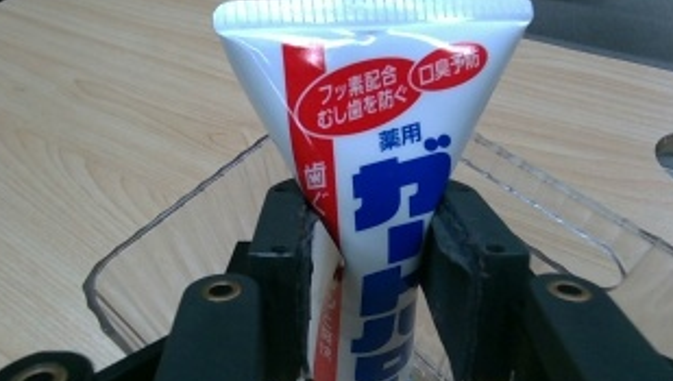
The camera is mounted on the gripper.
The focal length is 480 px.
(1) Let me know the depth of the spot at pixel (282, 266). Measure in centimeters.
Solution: Close to 7.3 cm.
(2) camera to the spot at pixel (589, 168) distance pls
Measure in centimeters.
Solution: About 26.2 cm.
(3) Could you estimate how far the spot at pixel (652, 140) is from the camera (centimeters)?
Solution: Maybe 27.5 cm.
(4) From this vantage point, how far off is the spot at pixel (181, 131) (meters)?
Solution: It's 0.290 m away.
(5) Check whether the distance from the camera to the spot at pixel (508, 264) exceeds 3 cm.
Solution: yes
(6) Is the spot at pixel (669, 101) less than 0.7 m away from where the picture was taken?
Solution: yes
